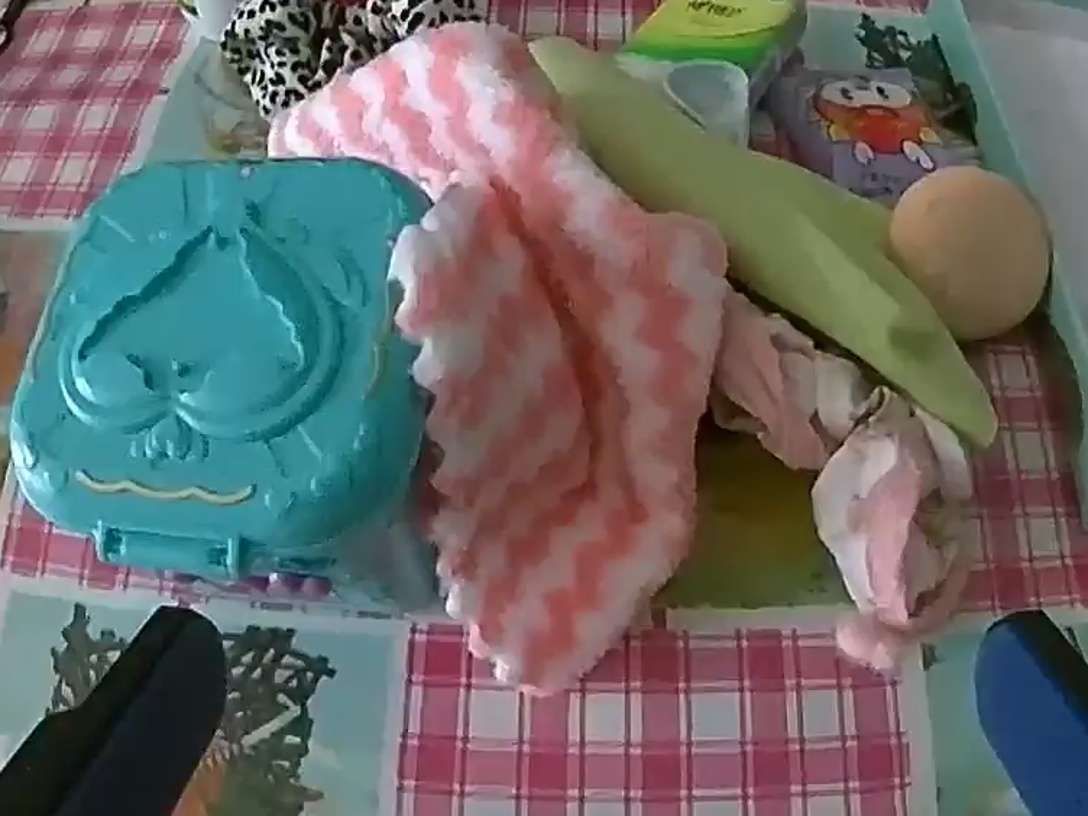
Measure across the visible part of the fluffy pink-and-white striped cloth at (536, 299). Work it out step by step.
Actual size ≈ 14.0 cm
Edges: (433, 30), (652, 600)
Apparent size = √((652 - 433)² + (600 - 30)²) = 611 px
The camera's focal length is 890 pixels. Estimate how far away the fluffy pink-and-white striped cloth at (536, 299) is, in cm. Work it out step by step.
Distance = focal length · actual size / apparent size = 890 · 14.0 / 611 = 20.4 cm
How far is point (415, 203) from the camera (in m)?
0.165
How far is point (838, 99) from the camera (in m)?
0.277
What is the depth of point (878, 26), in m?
0.332
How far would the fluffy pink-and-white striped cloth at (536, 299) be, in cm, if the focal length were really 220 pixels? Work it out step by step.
Distance = focal length · actual size / apparent size = 220 · 14.0 / 611 = 5.0 cm
